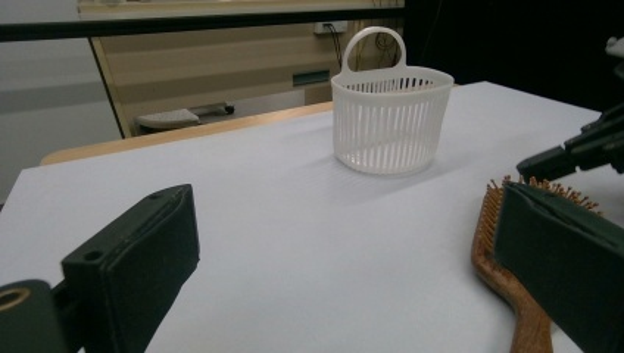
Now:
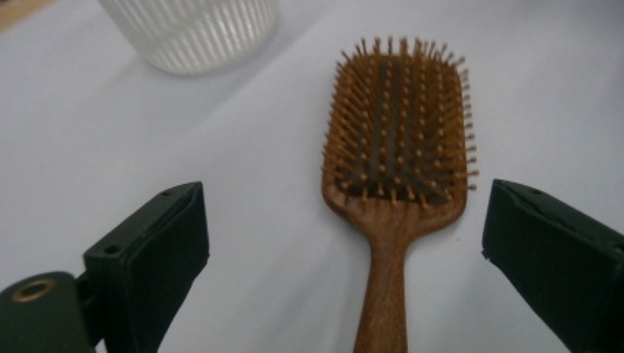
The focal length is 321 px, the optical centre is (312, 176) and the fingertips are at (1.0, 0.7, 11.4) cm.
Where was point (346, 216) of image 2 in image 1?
[489, 280]
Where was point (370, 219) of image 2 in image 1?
[515, 284]
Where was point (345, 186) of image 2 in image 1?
[490, 257]
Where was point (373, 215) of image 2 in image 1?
[516, 281]
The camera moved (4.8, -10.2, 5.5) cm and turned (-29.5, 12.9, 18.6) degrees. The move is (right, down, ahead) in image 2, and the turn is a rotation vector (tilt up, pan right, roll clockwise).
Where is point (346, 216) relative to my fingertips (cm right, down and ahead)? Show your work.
Same point in image 1: (489, 280)
Lens distortion: small
Corrected for the turn = (489, 280) rotated by (29.5, -12.9, -18.6) degrees = (401, 65)
Shift in y = 65 - 216 = -151 px
Pixels from centre = 65 - 176 = -111 px
Depth = (focal length · move down - pixels from centre · move ahead) / shift = (321 · (-10.2) - (-111) · 5.5) / (-151) = (-3274.2 - (-610.5)) / (-151) = -2663.7 / (-151) = 17.6 cm
Right of the camera = (x - centre x) · depth / focal length = (346 - 312) · 17.6 / 321 = 1.9 cm
Down from the camera = (y - centre y) · depth / focal length = (216 - 176) · 17.6 / 321 = 2.2 cm
From the fingertips = (right, down, depth) - fingertips = (1.9, 2.2, 17.6) - (1.0, 0.7, 11.4) = (0.9, 1.5, 6.2) cm
Between the fingers? no
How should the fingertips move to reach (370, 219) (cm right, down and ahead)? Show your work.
Same point in image 1: (515, 284)
Lens distortion: small
Corrected for the turn = (515, 284) rotated by (29.5, -12.9, -18.6) degrees = (422, 61)
Shift in y = 61 - 219 = -158 px
Pixels from centre = 61 - 176 = -115 px
Depth = (focal length · move down - pixels from centre · move ahead) / shift = (321 · (-10.2) - (-115) · 5.5) / (-158) = (-3274.2 - (-632.5)) / (-158) = -2641.7 / (-158) = 16.7 cm
Right of the camera = (x - centre x) · depth / focal length = (370 - 312) · 16.7 / 321 = 3.0 cm
Down from the camera = (y - centre y) · depth / focal length = (219 - 176) · 16.7 / 321 = 2.2 cm
From the fingertips = (right, down, depth) - fingertips = (3.0, 2.2, 16.7) - (1.0, 0.7, 11.4) = (2.0, 1.5, 5.3) cm
Between the fingers? no
